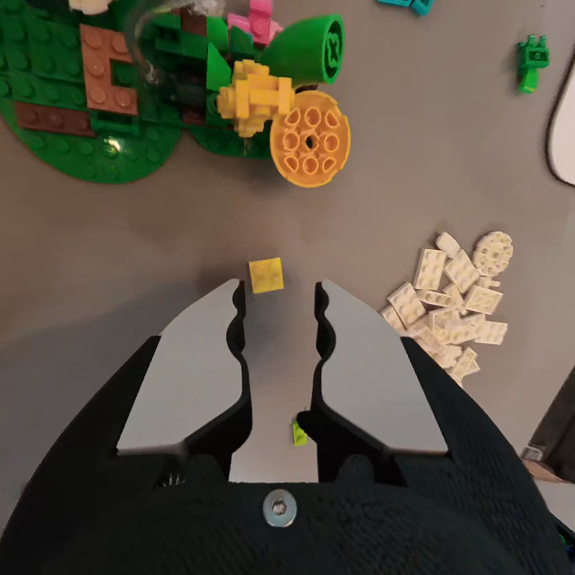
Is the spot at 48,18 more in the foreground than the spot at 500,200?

Yes.

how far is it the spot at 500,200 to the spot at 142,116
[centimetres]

19.9

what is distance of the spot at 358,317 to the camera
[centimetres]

10.2

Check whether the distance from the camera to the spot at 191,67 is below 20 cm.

Yes.

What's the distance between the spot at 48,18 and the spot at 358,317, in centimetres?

14.5

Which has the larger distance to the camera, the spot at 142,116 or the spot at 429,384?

spot at 142,116

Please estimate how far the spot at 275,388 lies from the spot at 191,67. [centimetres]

15.4

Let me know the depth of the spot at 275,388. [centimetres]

17.1

